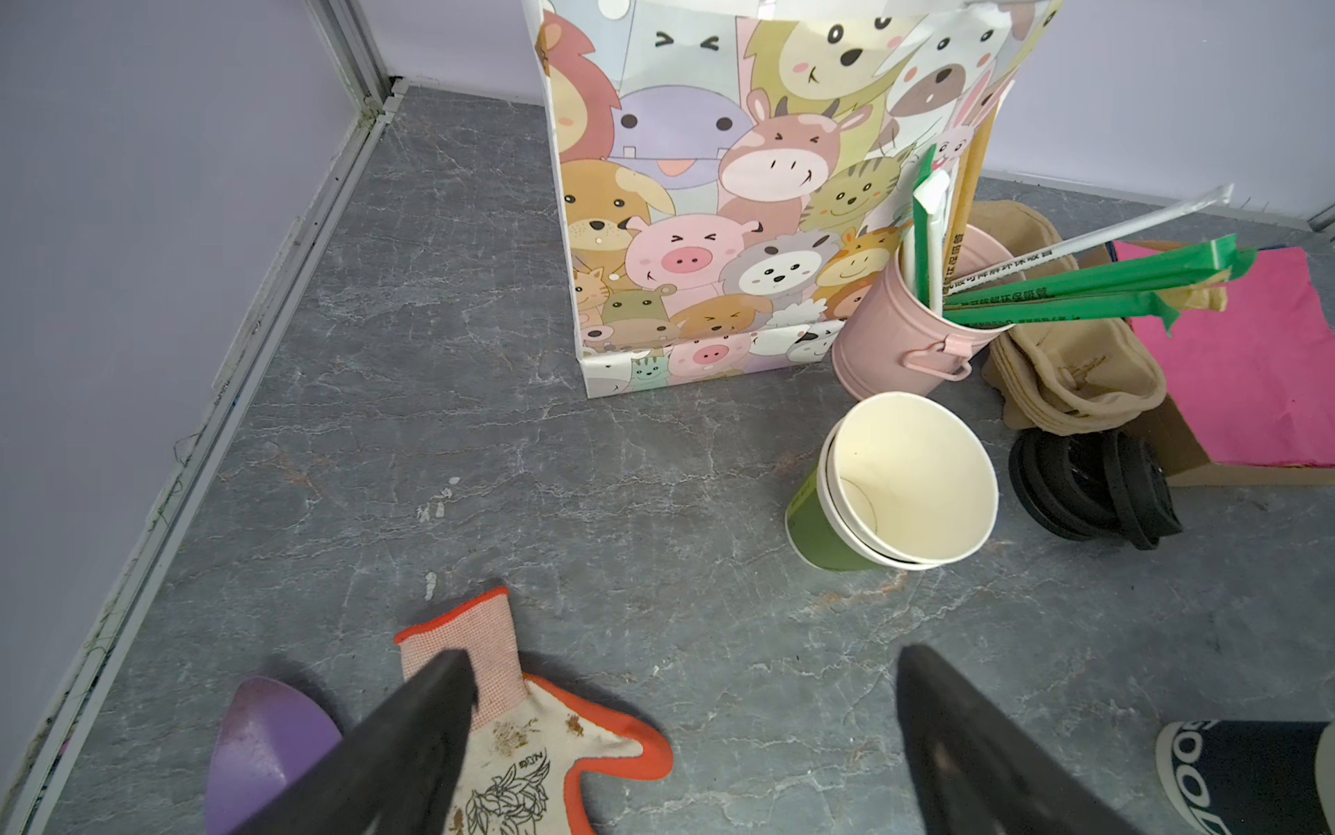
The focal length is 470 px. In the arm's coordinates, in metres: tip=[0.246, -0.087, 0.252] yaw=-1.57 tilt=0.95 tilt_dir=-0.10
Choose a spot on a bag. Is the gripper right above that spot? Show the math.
Bag: at (744, 134)
Going straight down, the gripper lands at: (626, 672)
Gap right in the picture ≈ 0.030 m
Gap up in the picture ≈ 0.177 m
Picture right, in the arm's axes = (cos(yaw), sin(yaw)) = (cos(-1.57), sin(-1.57)) = (0.001, -1.000)
Picture up, in the arm's axes = (-sin(yaw), cos(yaw)) = (1.000, 0.001)
Move = gap right × picture right + gap up × picture up = 0.030 × (0.001, -1.000) + 0.177 × (1.000, 0.001) = (0.177, -0.030) m
Goal = tip + move = (0.246, -0.087) + (0.177, -0.030) = (0.423, -0.117) m
Length of the move = √(0.177² + (-0.030)²) = 0.180 m
Lined up (within 0.02 m)? 0.180 ≥ 0.02, so no
